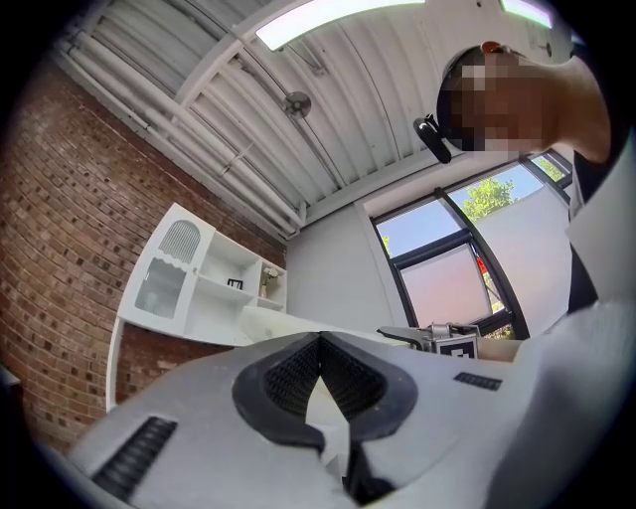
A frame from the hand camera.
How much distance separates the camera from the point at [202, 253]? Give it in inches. 30.4 in.
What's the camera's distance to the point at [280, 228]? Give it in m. 1.871 m.
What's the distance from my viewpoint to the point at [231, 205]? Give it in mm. 1540 mm.
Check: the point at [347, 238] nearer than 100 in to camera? Yep.
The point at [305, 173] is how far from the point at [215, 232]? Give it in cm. 129.9 cm.
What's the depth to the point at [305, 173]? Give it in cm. 172.2 cm.
